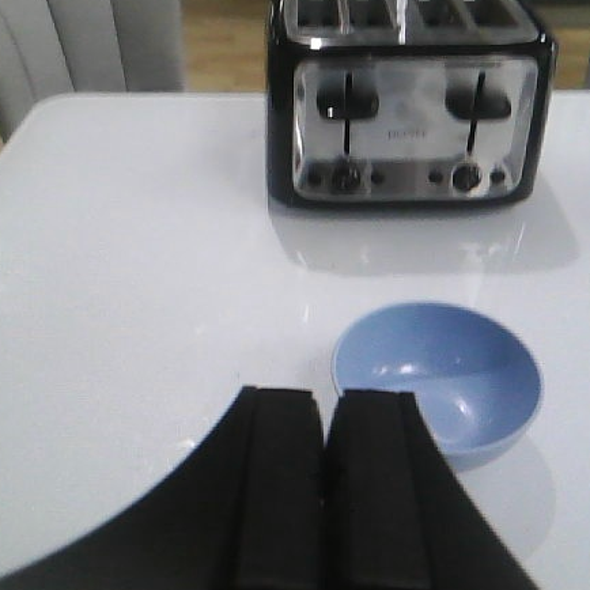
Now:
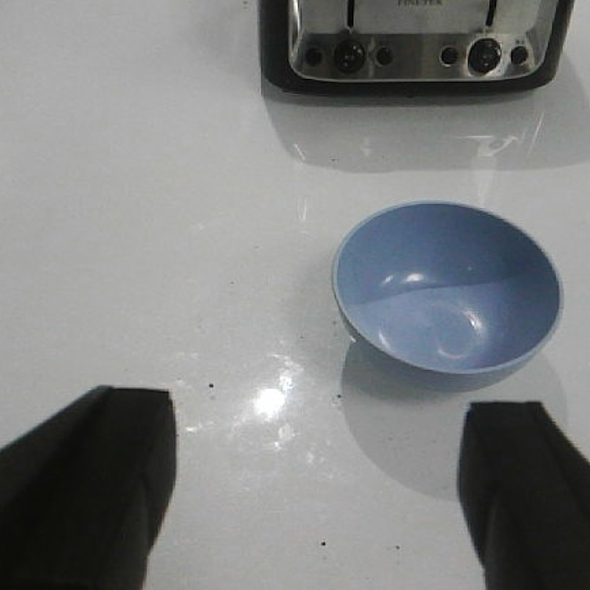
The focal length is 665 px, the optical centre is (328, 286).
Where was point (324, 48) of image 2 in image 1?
[323, 172]
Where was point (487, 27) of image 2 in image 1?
[468, 154]
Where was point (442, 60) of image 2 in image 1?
[429, 181]
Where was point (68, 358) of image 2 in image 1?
[84, 446]
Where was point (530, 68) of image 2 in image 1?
[509, 187]
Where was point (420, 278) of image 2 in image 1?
[413, 369]
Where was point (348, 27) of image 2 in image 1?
[345, 155]
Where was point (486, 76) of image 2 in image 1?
[469, 194]
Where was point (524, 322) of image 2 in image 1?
[510, 409]
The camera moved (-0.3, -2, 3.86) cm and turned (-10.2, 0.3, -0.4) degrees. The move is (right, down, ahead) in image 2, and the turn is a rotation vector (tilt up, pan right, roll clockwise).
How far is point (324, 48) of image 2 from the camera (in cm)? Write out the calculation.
In image 1: (323, 172)
Lens distortion: small
Without the rotation = (323, 172) rotated by (10.2, -0.3, 0.4) degrees = (320, 45)
Shift in x = 320 - 324 = -4 px, too small to triangulate
Estimated depth ~ 56.0 cm
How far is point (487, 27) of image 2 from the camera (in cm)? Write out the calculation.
In image 1: (468, 154)
Lens distortion: small
Without the rotation = (468, 154) rotated by (10.2, -0.3, 0.4) degrees = (473, 26)
Shift in x = 473 - 487 = -14 px
Pixels from centre = 473 - 328 = 145 px
Depth = (focal length * move right - pixels from centre * move ahead) / shift = (665 * (-0.3) - 145 * 3.86) / (-14) = (-199.5 - 559.7) / (-14) = -759.2 / (-14) = 54.2 cm
